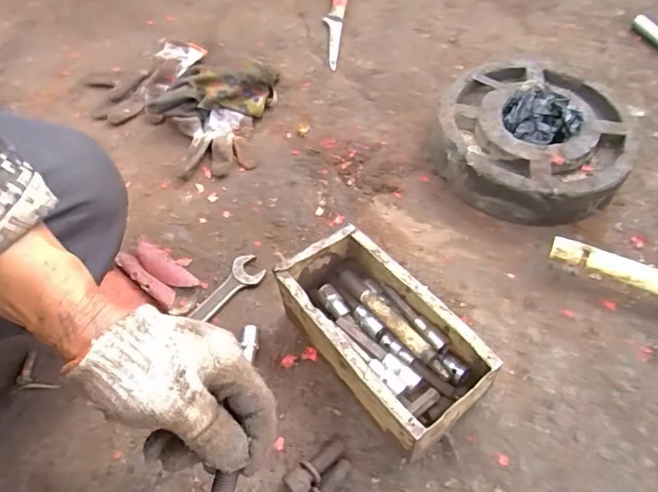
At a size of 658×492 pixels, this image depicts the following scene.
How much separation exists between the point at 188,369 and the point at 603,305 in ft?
1.464

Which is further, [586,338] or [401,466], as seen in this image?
[586,338]

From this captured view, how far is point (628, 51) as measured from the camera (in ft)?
2.460

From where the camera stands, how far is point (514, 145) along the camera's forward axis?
577 mm

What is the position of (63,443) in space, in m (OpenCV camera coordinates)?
(-0.255, 0.190, 0.460)

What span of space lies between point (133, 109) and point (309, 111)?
0.266m

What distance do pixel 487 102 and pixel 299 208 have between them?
0.281m

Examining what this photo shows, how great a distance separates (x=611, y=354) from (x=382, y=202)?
0.304 metres

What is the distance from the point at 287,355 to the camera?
0.504 meters

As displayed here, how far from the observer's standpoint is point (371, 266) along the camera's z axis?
511 millimetres

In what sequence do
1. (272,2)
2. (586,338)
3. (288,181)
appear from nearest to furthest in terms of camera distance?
(586,338) < (288,181) < (272,2)

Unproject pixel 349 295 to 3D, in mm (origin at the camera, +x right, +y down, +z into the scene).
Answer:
(22, 53, 505)

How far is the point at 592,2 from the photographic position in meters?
0.838

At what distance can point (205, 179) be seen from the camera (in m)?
0.648

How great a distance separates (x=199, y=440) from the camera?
0.989 feet

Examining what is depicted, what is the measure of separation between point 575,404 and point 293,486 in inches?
10.96

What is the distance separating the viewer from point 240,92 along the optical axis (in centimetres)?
69.2

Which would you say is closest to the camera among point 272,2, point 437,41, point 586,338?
point 586,338

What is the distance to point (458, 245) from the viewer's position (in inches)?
22.50

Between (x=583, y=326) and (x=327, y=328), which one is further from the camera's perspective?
(x=583, y=326)

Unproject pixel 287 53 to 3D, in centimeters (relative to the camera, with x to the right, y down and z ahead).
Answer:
(-7.0, -32.0, 79.6)

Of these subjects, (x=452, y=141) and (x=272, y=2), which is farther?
(x=272, y=2)

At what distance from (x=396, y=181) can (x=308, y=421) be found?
0.326 m
